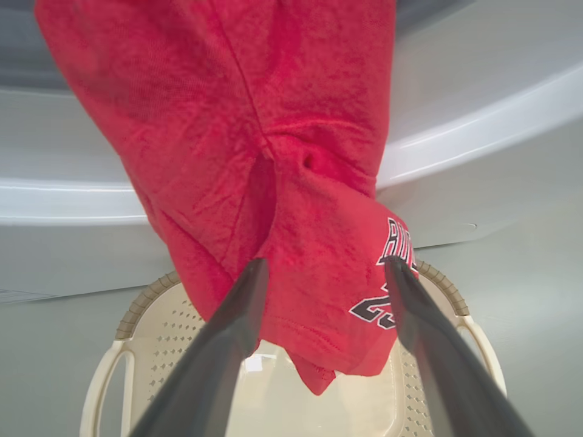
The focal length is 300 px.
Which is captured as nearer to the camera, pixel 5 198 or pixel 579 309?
pixel 5 198

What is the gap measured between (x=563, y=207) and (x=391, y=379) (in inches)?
16.02

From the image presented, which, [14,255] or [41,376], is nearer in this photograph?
[14,255]

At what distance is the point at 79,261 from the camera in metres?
0.22

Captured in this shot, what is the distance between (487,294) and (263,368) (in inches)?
12.15

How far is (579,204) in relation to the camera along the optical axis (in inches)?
17.04

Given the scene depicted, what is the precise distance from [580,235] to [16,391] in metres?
0.77

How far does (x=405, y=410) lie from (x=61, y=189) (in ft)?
1.04

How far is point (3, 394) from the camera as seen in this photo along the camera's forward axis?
310 mm

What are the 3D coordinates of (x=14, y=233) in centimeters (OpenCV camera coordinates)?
(-14.1, 0.8, 16.0)

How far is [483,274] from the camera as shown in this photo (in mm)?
380

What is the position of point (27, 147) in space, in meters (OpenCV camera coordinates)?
(-0.110, -0.029, 0.133)

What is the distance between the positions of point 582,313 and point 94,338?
2.080 ft

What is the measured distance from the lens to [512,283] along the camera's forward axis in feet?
1.24

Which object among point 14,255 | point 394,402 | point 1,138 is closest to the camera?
point 1,138

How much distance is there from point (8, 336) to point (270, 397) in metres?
0.29

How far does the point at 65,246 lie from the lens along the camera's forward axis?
0.19 metres

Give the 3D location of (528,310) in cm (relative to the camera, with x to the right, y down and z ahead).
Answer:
(32.7, 12.7, 36.4)

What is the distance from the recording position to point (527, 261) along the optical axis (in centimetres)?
39.1

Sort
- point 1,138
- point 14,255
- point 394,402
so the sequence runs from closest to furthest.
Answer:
point 1,138
point 14,255
point 394,402

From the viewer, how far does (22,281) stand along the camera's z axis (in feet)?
0.81

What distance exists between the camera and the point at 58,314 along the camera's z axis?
0.34 m
